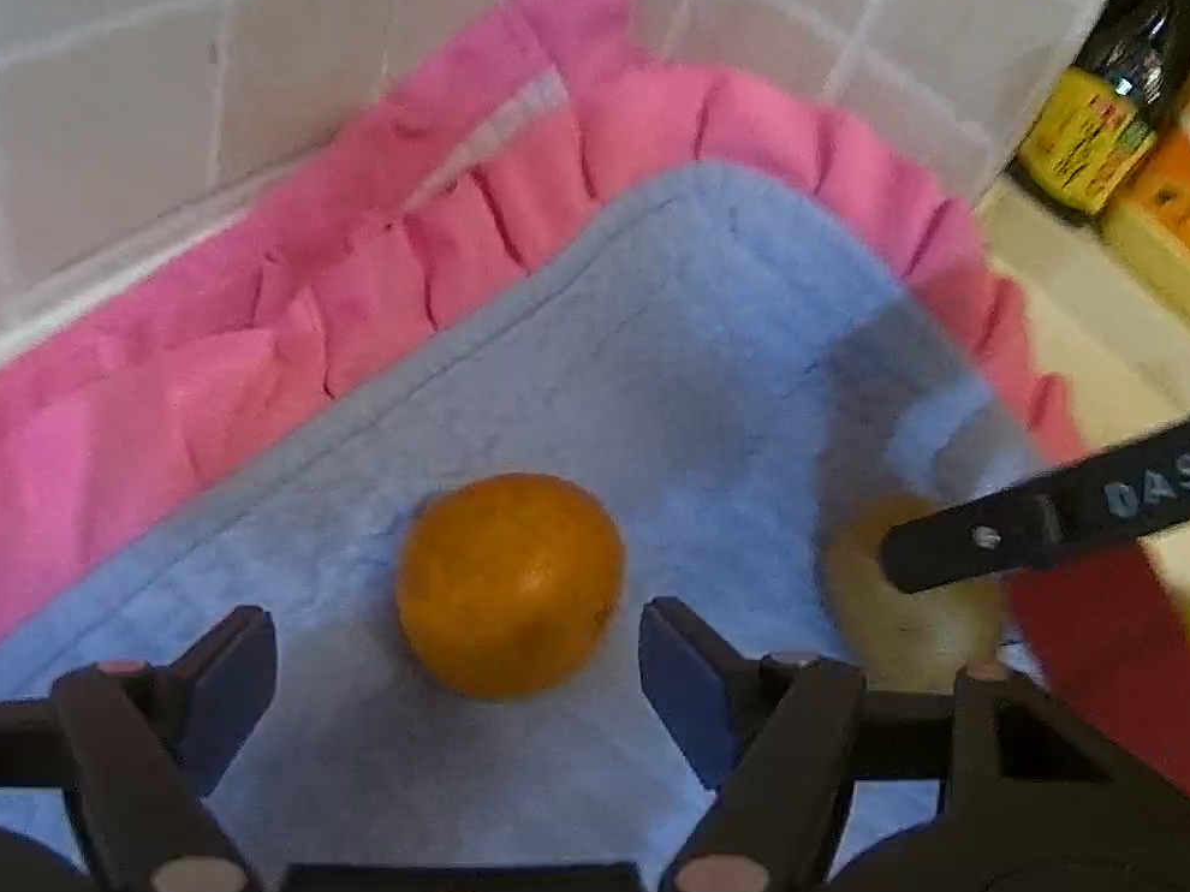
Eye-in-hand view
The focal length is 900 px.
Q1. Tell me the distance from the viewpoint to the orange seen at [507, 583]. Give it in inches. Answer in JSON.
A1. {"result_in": 7.9}

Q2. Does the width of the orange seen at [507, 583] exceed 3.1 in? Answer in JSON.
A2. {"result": false}

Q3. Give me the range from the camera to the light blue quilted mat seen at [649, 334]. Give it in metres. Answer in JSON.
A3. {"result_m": 0.325}

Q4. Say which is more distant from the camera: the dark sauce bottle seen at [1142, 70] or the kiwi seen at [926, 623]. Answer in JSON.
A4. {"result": "dark sauce bottle"}

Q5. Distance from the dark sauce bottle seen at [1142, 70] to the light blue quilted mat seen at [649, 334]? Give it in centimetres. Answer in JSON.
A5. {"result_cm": 41.3}

